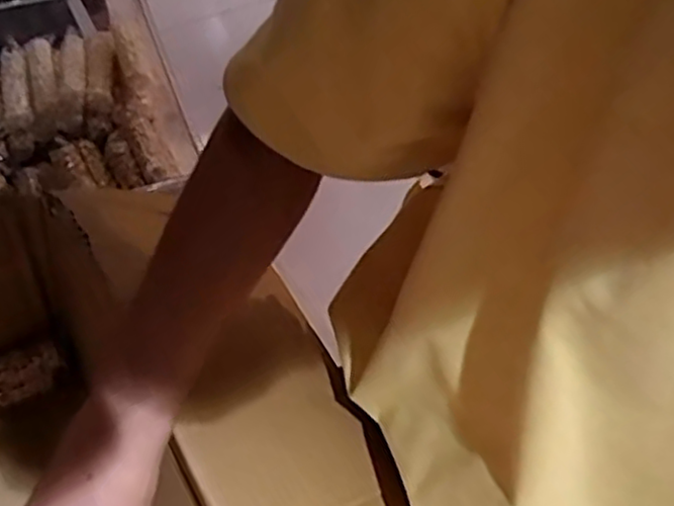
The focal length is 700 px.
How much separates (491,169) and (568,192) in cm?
3.3

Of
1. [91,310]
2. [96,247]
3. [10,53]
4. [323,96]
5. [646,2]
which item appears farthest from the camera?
[10,53]

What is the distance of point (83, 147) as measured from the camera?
2.287 feet

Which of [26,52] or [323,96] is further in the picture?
[26,52]

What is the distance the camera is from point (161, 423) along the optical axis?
34.7 cm

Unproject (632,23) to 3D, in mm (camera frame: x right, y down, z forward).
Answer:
(88, -70, 229)

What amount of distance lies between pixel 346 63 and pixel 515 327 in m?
0.133

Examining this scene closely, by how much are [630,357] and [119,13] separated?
68.8 centimetres

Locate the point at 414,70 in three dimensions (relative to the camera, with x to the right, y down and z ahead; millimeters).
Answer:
(32, -77, 302)

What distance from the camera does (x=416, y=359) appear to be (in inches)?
14.71

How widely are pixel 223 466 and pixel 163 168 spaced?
357 mm

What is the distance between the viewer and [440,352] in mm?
356

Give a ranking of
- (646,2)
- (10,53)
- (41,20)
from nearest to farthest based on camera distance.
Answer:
(646,2)
(10,53)
(41,20)

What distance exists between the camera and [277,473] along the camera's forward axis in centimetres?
41.5

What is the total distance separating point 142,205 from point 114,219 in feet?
0.129

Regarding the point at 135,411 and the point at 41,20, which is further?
the point at 41,20

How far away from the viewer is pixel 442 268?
0.334 meters

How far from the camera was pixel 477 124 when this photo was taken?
0.933ft

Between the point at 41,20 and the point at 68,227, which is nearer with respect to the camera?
the point at 68,227

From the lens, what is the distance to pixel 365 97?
1.028ft

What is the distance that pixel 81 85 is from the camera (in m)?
0.715

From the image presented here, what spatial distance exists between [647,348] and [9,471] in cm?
50.6

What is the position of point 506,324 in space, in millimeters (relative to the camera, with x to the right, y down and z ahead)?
(71, 30, 319)
